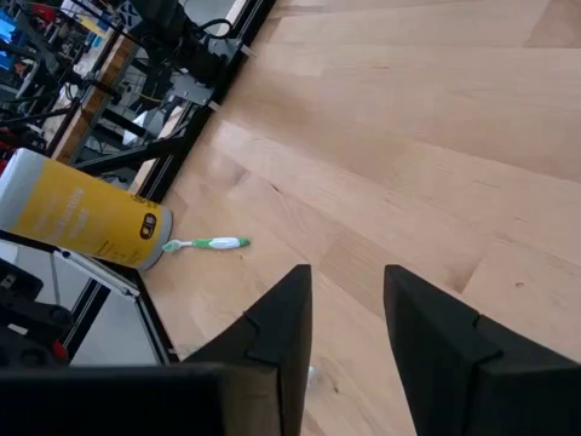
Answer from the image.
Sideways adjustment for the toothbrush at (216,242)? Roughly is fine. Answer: 13 centimeters left.
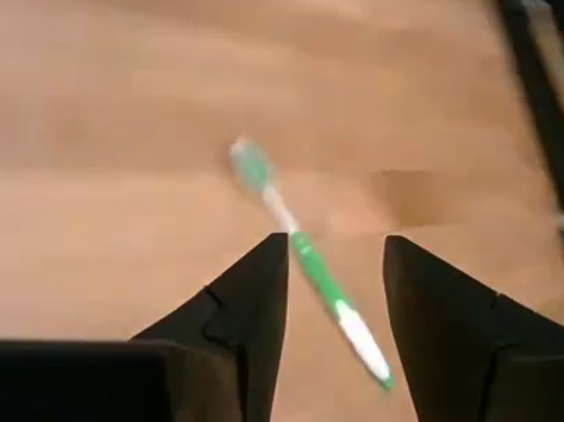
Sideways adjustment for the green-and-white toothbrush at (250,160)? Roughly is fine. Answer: 4 centimeters left.
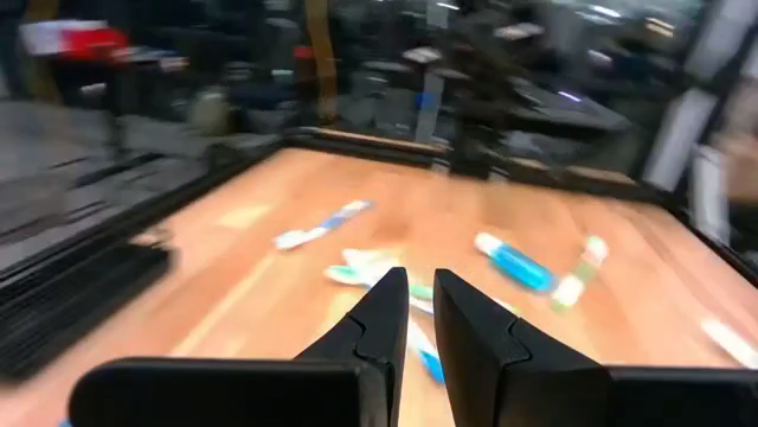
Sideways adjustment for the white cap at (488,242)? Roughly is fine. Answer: 12 centimeters right.
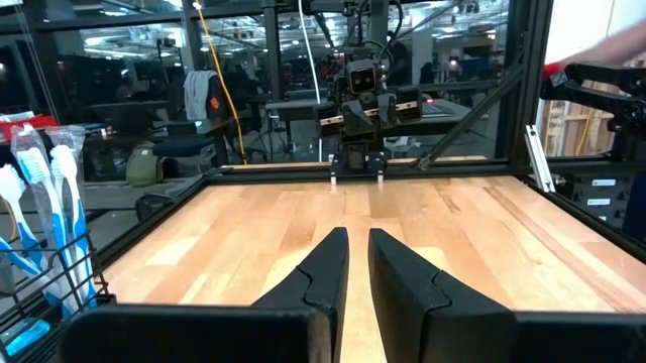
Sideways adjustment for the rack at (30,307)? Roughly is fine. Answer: 31 centimeters left.
